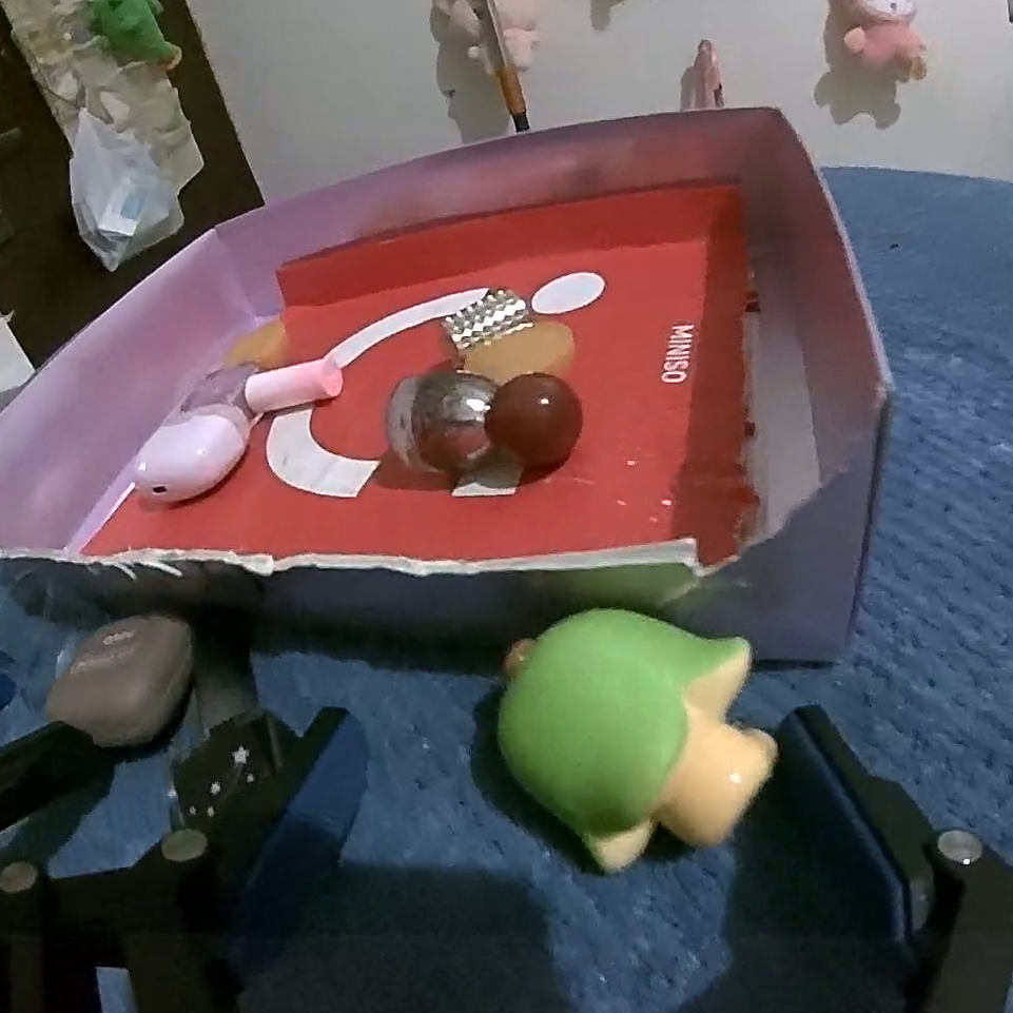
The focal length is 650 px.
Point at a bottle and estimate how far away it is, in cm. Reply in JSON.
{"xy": [230, 761], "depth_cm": 12.2}
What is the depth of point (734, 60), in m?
0.998
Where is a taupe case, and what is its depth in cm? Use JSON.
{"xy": [120, 680], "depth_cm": 14.1}
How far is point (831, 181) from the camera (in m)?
0.326
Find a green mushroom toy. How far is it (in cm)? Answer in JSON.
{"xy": [617, 733], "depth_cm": 9.5}
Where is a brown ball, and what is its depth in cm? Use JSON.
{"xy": [531, 422], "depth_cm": 17.3}
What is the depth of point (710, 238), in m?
0.258
